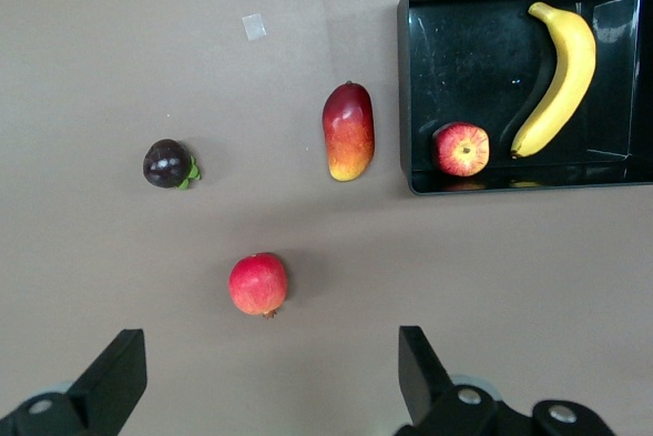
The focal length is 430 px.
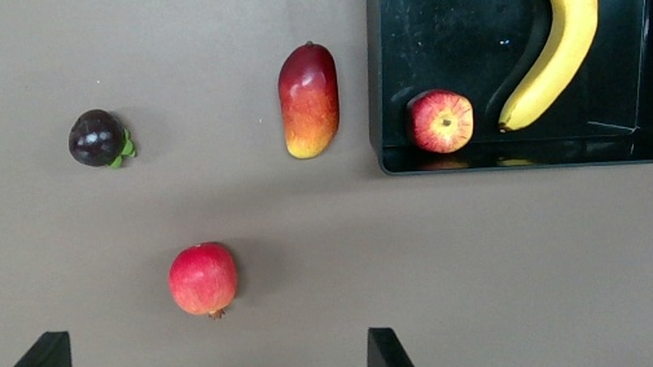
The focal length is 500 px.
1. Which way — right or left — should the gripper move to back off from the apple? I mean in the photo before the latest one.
left
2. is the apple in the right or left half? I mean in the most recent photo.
right
